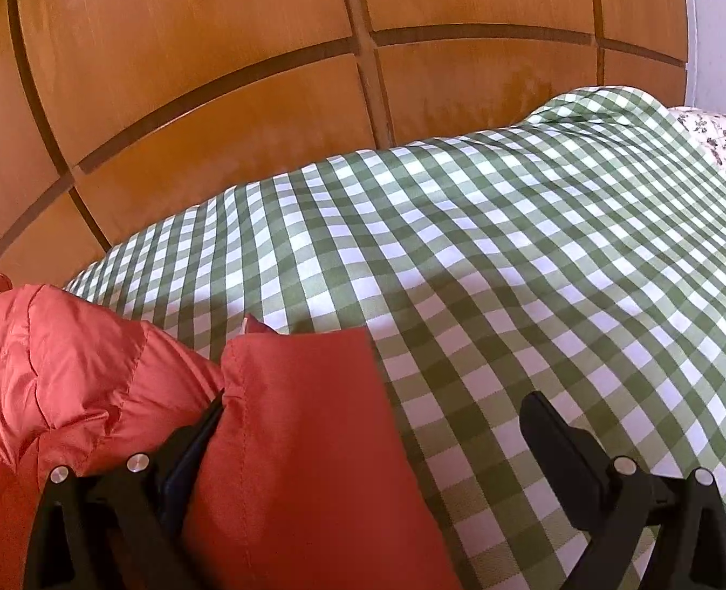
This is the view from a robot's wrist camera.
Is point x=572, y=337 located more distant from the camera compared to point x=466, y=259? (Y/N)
N
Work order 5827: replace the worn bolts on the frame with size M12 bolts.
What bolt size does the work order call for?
The work order calls for M12 bolts.
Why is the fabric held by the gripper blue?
The fabric held by the gripper is red, not blue.
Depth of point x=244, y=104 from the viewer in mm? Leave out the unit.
290
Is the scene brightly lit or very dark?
Brightly lit, with some soft shadows
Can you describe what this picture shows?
A black gripper holds a piece of red fabric over a checked cloth, with brown panels behind it.
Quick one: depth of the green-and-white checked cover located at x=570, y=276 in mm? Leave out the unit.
189
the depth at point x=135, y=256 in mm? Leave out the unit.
315
